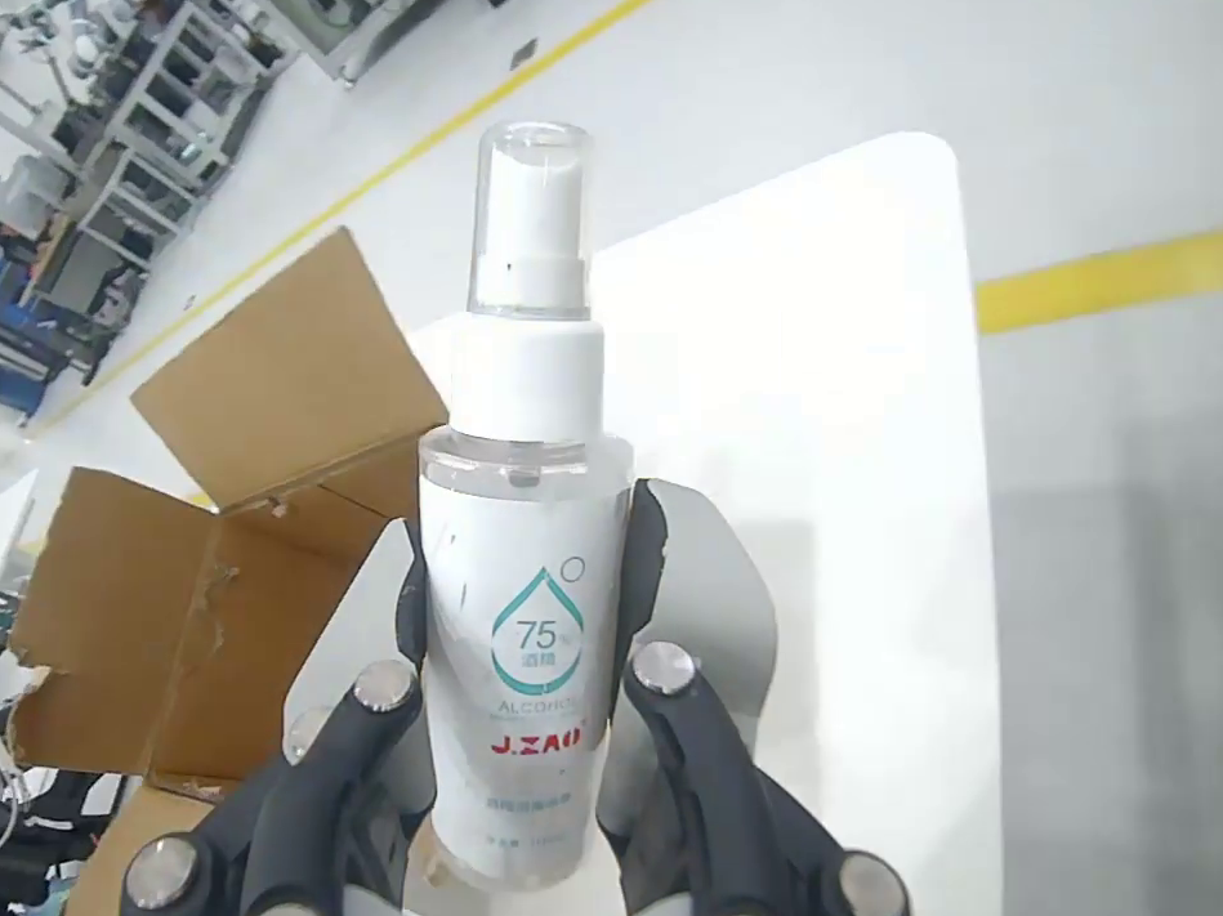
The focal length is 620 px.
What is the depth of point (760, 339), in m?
0.444
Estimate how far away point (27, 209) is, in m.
4.155
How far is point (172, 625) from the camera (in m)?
0.498
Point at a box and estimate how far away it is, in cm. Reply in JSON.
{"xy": [173, 622], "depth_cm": 49.9}
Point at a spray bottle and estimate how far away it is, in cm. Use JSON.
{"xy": [522, 486], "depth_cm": 10.2}
